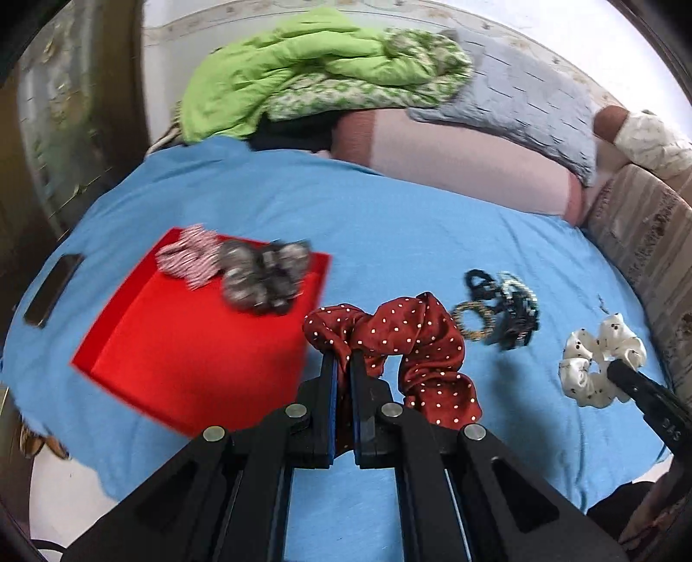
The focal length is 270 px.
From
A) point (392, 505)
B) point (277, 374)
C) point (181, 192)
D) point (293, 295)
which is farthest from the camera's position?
point (181, 192)

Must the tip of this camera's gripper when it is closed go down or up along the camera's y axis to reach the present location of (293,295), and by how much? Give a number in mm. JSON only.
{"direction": "up", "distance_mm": 27}

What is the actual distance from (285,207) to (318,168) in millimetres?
198

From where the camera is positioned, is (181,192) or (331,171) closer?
(181,192)

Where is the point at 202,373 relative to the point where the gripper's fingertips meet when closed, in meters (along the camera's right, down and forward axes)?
(-0.135, 0.046, 0.086)

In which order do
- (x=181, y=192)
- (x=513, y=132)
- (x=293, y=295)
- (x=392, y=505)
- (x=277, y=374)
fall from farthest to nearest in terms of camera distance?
(x=513, y=132) > (x=181, y=192) > (x=293, y=295) > (x=277, y=374) > (x=392, y=505)

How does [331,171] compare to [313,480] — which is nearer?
[313,480]

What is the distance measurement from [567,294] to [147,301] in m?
0.675

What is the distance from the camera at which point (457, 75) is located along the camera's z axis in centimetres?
45.9

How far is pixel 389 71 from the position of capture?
476 mm

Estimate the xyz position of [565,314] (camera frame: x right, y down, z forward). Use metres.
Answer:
(0.378, 0.044, 0.338)

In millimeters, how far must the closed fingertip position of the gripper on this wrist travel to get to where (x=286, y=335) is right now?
146

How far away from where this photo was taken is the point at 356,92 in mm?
524

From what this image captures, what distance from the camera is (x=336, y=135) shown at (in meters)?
0.626

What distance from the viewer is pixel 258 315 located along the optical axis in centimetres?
27.4

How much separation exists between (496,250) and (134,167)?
129.1cm

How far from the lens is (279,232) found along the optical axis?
0.387m

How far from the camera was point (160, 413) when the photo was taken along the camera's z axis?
179 mm

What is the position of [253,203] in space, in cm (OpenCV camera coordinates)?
(-16.1, -15.1, 43.6)

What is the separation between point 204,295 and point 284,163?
1.364 ft

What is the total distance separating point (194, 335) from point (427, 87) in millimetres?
706

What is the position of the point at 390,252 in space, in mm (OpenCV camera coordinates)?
(68, -54, 388)

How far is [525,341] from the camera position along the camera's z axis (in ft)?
0.917

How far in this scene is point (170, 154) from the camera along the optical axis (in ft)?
1.805

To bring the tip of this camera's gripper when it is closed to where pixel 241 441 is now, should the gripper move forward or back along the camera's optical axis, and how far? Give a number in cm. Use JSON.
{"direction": "back", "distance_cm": 6.3}

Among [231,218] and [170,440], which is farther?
[231,218]

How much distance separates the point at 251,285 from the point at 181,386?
0.124 meters
